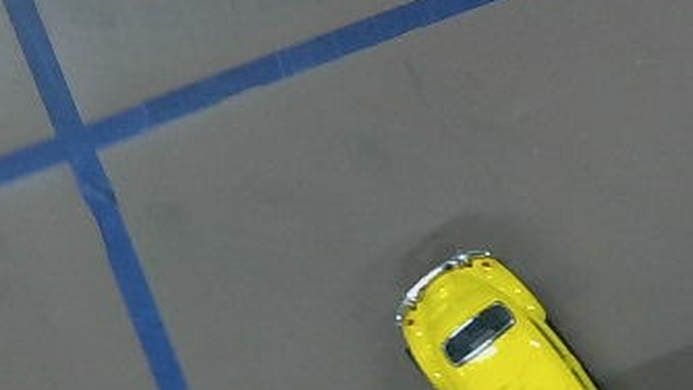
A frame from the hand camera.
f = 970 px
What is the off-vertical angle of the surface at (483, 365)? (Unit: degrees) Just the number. 78
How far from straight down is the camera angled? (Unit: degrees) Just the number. 2
